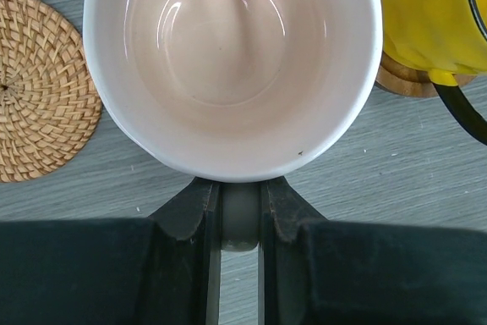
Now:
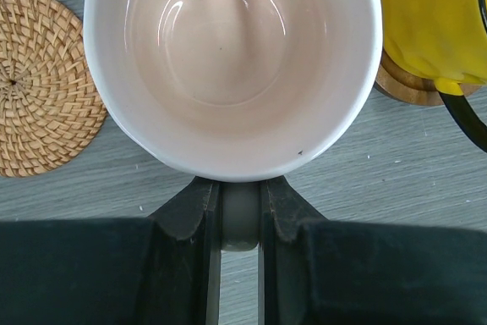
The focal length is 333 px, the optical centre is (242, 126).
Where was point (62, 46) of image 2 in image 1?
[53, 49]
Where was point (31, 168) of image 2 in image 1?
[26, 173]
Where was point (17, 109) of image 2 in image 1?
[10, 114]
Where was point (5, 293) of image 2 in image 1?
on the gripper
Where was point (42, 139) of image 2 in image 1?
[36, 143]
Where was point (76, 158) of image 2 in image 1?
[71, 161]
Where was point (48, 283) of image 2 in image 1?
on the gripper
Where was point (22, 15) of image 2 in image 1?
[11, 20]
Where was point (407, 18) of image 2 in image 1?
[397, 9]
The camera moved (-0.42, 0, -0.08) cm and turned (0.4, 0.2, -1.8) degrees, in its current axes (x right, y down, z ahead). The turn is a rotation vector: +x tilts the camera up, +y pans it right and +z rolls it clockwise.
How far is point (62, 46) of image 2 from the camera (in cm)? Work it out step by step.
In image 1: (53, 49)
Lens distortion: small
Without the rotation = (53, 49) rotated by (-0.4, -0.2, 1.8) degrees = (54, 45)
Disparity in x = 54 - 62 = -8 px, too small to triangulate
Depth by eye: about 18.4 cm
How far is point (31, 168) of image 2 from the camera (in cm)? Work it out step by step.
In image 1: (26, 173)
Lens distortion: small
Without the rotation = (26, 173) rotated by (-0.4, -0.2, 1.8) degrees = (23, 169)
Disparity in x = 23 - 31 = -8 px, too small to triangulate
Depth by eye: about 19.3 cm
